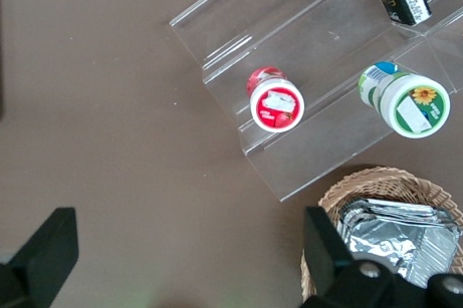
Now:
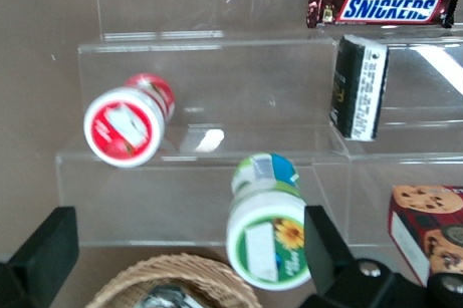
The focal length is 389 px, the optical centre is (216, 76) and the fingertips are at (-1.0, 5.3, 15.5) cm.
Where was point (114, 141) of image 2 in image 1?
[278, 117]
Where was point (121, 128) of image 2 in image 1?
[277, 106]
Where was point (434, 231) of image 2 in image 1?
out of view
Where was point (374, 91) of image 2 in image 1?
out of view
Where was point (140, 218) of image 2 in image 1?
[316, 156]
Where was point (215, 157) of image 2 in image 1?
[337, 90]
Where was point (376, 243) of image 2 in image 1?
out of view
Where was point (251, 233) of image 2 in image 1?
[401, 108]
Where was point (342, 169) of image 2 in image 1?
[423, 45]
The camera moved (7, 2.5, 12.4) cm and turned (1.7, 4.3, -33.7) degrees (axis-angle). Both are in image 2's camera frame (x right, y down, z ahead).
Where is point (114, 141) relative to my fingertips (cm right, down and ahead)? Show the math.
In image 1: (278, 117)
Lens distortion: small
Without the rotation = (278, 117) rotated by (-1.7, -4.3, 33.7) degrees = (214, 147)
Parallax in x = 214 − 114 = 100 px
Pixels from centre = 214 − 216 = -2 px
Depth = (focal length × move right − pixels from centre × move ahead) ÷ parallax = (389 × 7 − (-2) × 12.4) ÷ 100 = (2723 − (-24.8)) ÷ 100 = 2747.8 ÷ 100 = 27.5 cm
Right of the camera = (x − centre x) × depth ÷ focal length = (114 − 216) × 27.5 ÷ 389 = -7.2 cm
Down from the camera = (y − centre y) × depth ÷ focal length = (141 − 76) × 27.5 ÷ 389 = 4.6 cm
Offset = (right, down, depth) − fingertips = (-7.2, 4.6, 27.5) − (-1.0, 5.3, 15.5) = (-6.2, -0.7, 12.0) cm
Between the fingers? no
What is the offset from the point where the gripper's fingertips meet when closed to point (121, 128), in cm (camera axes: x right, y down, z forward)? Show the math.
In image 1: (277, 106)
Lens distortion: small
Without the rotation = (277, 106) rotated by (-1.7, -4.3, 33.7) degrees = (219, 137)
Parallax in x = 219 − 121 = 98 px
Pixels from centre = 219 − 216 = 3 px
Depth = (focal length × move right − pixels from centre × move ahead) ÷ parallax = (389 × 7 − 3 × 12.4) ÷ 98 = (2723 − 37.2) ÷ 98 = 2685.8 ÷ 98 = 27.4 cm
Right of the camera = (x − centre x) × depth ÷ focal length = (121 − 216) × 27.4 ÷ 389 = -6.7 cm
Down from the camera = (y − centre y) × depth ÷ focal length = (128 − 76) × 27.4 ÷ 389 = 3.7 cm
Offset = (right, down, depth) − fingertips = (-6.7, 3.7, 27.4) − (-1.0, 5.3, 15.5) = (-5.7, -1.6, 11.9) cm
Between the fingers? no
